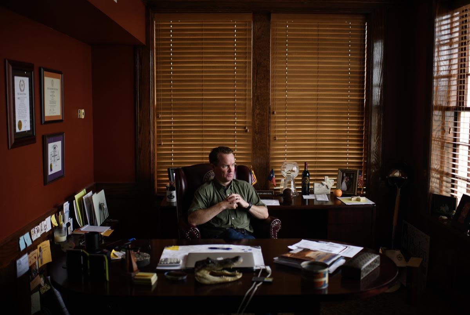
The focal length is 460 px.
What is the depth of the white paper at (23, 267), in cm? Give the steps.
Endpoints: (26, 253), (17, 277)
True span: about 16.1 cm
Apparent span = sqrt((26 - 17)^2 + (277 - 253)^2) = 26 px
Depth = focal length * true span / apparent span = 460 * 16.1 / 26 = 284.8 cm
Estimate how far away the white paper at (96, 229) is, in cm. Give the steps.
Endpoints: (80, 228), (109, 228)
True span: about 23.6 cm
Apparent span = 109 - 80 = 29 px
Depth = focal length * true span / apparent span = 460 * 23.6 / 29 = 374.3 cm
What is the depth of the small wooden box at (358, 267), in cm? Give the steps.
Endpoints: (345, 277), (378, 254)
True span: about 19.8 cm
Apparent span = sqrt((378 - 345)^2 + (277 - 254)^2) = 40 px
Depth = focal length * true span / apparent span = 460 * 19.8 / 40 = 227.7 cm
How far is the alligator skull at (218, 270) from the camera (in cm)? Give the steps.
Endpoints: (194, 276), (242, 273)
True span: about 23.0 cm
Apparent span = sqrt((242 - 194)^2 + (276 - 273)^2) = 48 px
Depth = focal length * true span / apparent span = 460 * 23.0 / 48 = 220.4 cm
